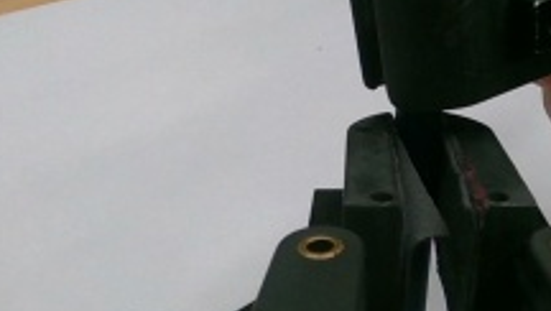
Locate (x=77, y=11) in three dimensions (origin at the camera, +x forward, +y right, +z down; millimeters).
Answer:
(428, -142, -106)

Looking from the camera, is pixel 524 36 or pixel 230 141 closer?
pixel 524 36

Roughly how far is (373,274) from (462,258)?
0.53 inches

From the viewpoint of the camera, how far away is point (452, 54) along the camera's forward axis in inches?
2.90

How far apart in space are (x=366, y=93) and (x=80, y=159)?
0.17 metres

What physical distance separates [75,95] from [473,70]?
11.12 inches

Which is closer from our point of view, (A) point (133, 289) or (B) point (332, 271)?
(B) point (332, 271)

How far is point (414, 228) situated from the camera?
0.08m

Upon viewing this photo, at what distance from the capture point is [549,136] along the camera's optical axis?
0.995 ft

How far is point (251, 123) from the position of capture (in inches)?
12.08

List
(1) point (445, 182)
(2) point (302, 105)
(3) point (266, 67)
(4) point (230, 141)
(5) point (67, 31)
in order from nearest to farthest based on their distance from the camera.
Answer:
(1) point (445, 182), (4) point (230, 141), (2) point (302, 105), (3) point (266, 67), (5) point (67, 31)

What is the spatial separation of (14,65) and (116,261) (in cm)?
18.7

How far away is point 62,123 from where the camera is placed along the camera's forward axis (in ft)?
0.99

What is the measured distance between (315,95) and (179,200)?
118mm

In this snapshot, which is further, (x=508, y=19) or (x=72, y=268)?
(x=72, y=268)

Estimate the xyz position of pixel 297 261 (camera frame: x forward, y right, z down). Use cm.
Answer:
(7.0, 0.3, 1.3)

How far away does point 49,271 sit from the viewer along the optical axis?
0.22 meters

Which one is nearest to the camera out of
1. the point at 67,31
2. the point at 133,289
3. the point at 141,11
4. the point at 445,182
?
the point at 445,182

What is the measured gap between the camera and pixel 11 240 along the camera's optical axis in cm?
23.2

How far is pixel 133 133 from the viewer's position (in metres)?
0.30

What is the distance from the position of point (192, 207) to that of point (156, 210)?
0.048 ft

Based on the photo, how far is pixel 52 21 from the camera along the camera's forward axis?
1.350 feet

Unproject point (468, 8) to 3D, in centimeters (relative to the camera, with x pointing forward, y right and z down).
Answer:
(6.4, 2.3, -1.8)
